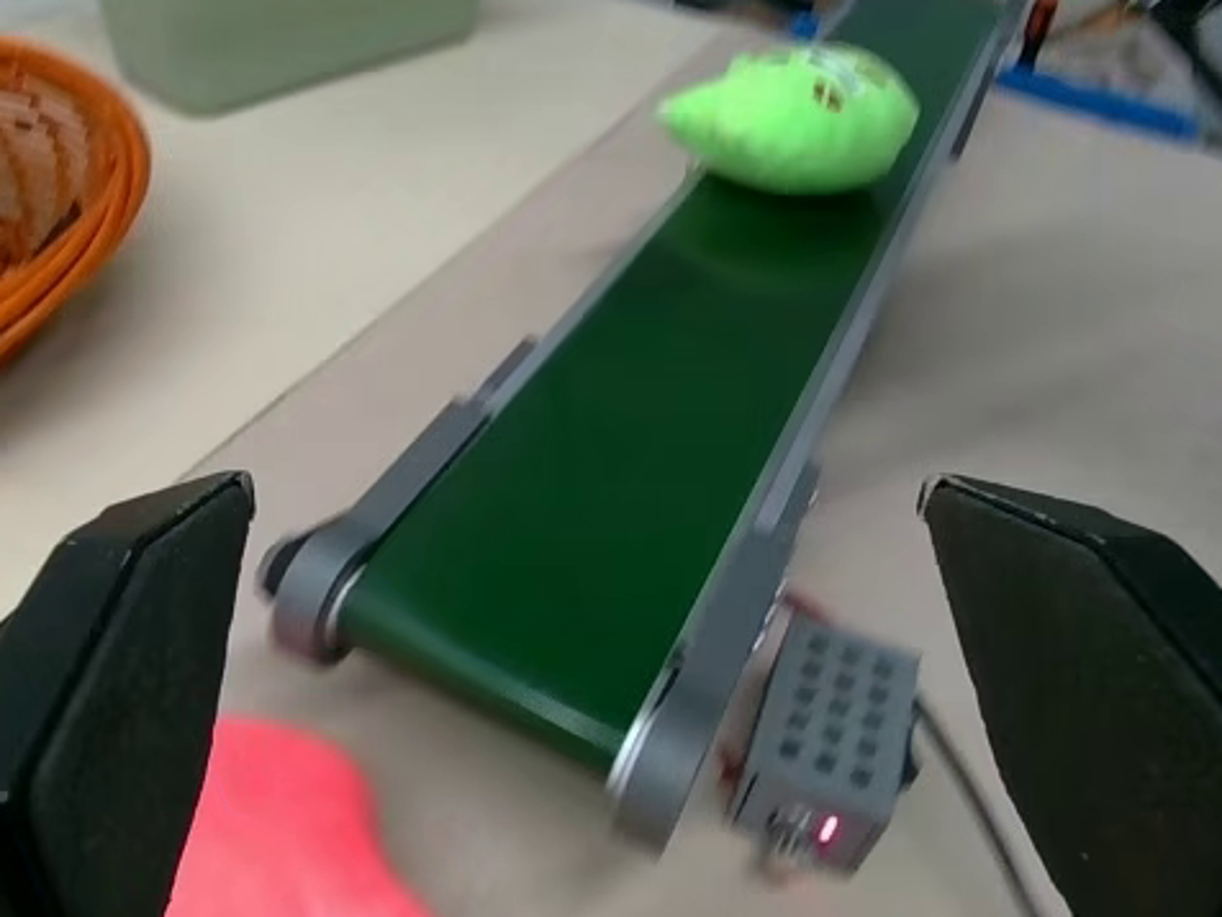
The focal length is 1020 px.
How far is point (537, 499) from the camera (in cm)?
28.0
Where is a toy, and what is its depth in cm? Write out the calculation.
Position in the image: (797, 111)
Edge pixels: (658, 119), (917, 119)
Span in the image = 917 − 658 = 259 px
Real span ≈ 10.6 cm
Distance = focal length × real span ÷ span in the image = 1020 × 10.6 ÷ 259 = 41.7 cm
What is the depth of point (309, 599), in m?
0.250
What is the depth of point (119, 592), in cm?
7.2
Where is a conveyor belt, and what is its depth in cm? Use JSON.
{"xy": [655, 471], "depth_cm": 29.0}
